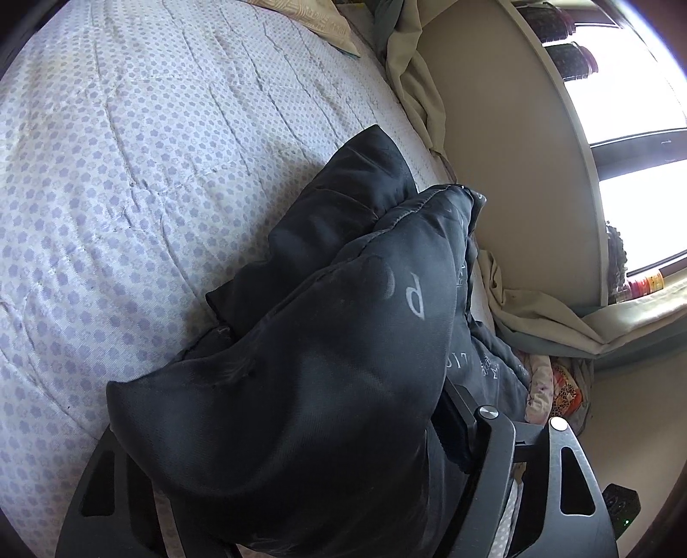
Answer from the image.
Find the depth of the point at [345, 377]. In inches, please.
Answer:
about 2.7 inches
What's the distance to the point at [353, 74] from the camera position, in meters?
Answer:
about 0.329 meters
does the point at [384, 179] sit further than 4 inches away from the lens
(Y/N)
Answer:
Y
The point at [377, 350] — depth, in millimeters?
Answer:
about 72 millimeters
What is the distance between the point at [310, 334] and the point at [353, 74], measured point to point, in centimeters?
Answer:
about 45.7 centimeters
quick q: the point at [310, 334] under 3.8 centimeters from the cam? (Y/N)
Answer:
N
